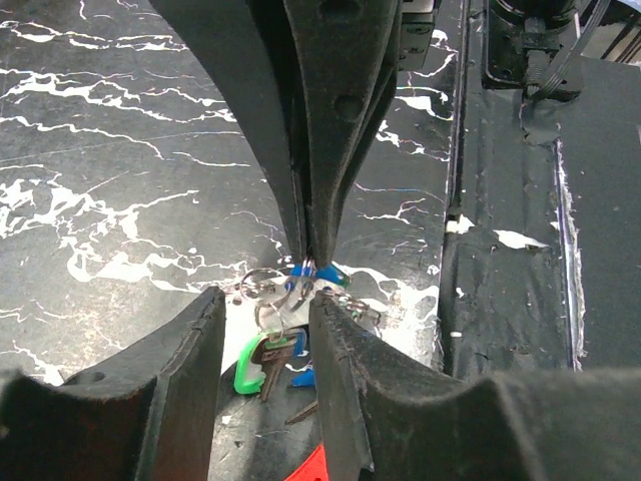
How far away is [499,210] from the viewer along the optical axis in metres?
0.290

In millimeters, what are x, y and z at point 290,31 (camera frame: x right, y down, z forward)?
(-7, -49, 102)

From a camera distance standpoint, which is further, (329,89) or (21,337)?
(21,337)

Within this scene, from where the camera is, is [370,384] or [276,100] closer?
[370,384]

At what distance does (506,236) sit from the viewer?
28.1cm

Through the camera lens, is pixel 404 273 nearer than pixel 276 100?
No

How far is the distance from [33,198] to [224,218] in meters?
0.127

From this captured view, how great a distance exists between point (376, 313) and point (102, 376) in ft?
0.618

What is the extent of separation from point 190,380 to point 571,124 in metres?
0.335

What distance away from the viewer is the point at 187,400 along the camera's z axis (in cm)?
8.0

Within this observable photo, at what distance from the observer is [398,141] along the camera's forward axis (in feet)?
1.009

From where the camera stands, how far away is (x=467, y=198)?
29.3 cm

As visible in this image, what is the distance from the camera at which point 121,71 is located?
32.3cm

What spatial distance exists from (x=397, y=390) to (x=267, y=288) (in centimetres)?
12.7

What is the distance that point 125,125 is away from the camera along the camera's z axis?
297 mm

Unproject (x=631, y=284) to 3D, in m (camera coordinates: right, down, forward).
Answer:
(0.177, 0.025, 0.267)

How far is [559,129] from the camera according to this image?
323 millimetres
